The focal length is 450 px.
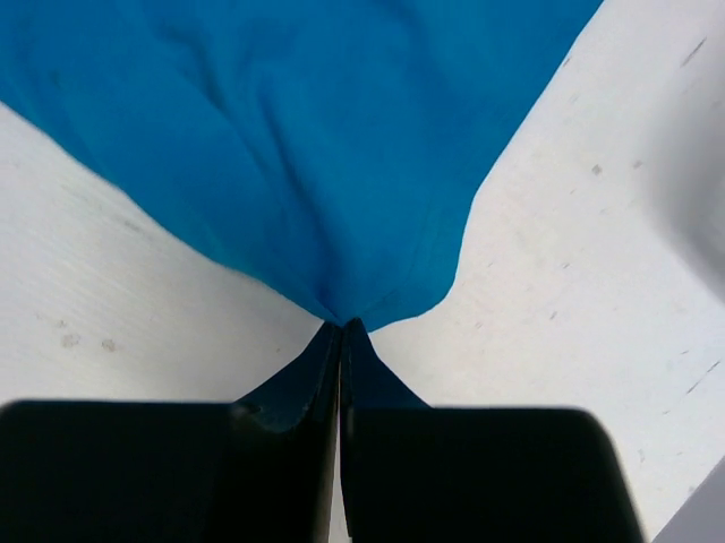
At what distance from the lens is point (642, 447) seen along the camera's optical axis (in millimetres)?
256

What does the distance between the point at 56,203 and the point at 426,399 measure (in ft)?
0.60

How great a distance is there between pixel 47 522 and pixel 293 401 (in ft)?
0.17

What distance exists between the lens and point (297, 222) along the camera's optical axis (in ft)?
0.61

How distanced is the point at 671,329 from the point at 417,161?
0.567 feet

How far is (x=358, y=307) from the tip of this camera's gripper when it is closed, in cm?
5.1

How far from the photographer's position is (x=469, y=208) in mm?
202

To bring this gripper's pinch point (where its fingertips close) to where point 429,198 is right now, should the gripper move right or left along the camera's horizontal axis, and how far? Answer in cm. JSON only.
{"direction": "right", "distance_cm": 3.6}

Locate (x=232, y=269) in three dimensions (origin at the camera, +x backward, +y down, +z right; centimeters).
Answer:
(-18.9, -0.4, -5.6)

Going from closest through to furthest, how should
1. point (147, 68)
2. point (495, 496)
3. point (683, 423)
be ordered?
point (495, 496)
point (147, 68)
point (683, 423)

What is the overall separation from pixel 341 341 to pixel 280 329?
0.09m

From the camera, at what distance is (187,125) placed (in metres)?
0.17

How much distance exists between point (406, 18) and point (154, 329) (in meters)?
0.17

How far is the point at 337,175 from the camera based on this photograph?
18.4cm

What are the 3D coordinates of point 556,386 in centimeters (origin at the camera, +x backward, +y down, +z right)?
(-23.5, 5.8, 10.3)

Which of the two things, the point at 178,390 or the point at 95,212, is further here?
the point at 178,390

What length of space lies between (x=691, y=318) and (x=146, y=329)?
278 millimetres

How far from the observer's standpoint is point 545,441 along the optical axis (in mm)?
32

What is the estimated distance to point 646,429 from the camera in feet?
0.83

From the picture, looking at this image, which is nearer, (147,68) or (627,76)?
(147,68)

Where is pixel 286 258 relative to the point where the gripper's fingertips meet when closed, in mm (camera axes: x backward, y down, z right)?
(-40, -25, -27)

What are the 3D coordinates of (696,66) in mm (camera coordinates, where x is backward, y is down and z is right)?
(-207, -100, 157)

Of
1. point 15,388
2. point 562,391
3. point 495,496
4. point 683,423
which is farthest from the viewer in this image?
point 683,423

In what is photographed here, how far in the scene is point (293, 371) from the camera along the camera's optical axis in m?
0.10

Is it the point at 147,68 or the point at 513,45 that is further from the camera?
the point at 513,45

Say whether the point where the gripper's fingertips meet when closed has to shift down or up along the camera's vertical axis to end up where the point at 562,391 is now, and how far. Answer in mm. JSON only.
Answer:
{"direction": "down", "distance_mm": 45}

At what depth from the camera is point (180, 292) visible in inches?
7.38
